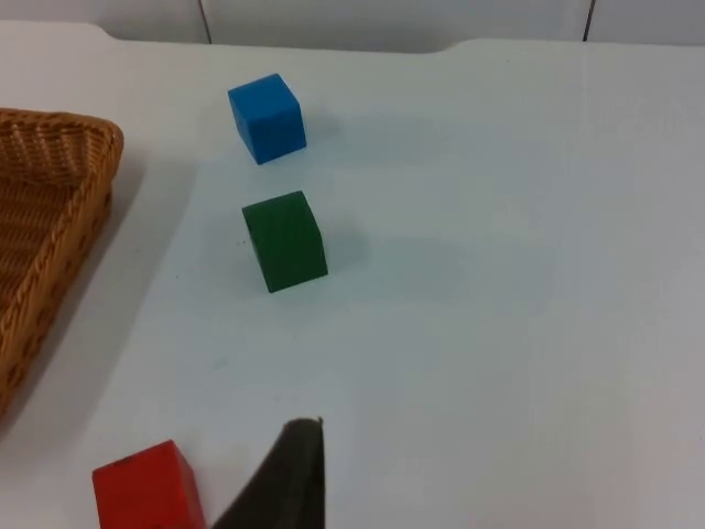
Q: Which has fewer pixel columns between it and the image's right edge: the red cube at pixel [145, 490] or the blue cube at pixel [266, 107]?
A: The blue cube.
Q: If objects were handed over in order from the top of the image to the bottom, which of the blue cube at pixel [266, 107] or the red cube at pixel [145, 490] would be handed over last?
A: The red cube.
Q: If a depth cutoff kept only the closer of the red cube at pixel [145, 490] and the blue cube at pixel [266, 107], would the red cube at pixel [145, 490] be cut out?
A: No.
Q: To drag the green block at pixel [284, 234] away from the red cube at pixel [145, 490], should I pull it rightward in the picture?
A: Yes.
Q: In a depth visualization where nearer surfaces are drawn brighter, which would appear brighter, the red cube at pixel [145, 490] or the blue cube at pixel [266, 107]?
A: The red cube.
